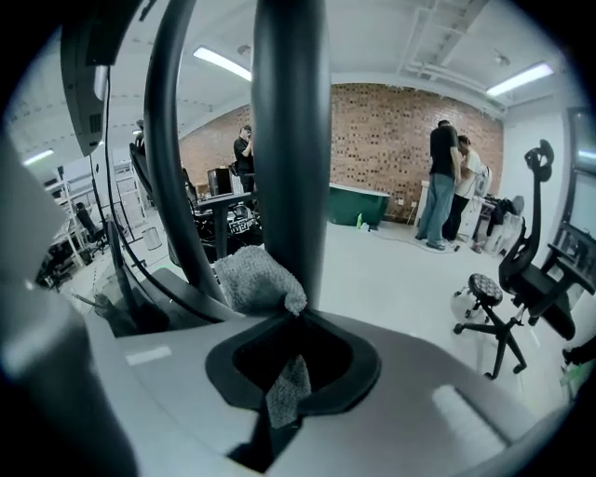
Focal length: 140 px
Of the dark metal TV stand seen at (291, 140) and the grey knitted cloth seen at (253, 278), the one sitting further away is the grey knitted cloth.
The range from the camera to the spot at (374, 209) is 1.96 m.
Seen from the camera, the spot at (393, 133) lies at a depth of 1.74 m.
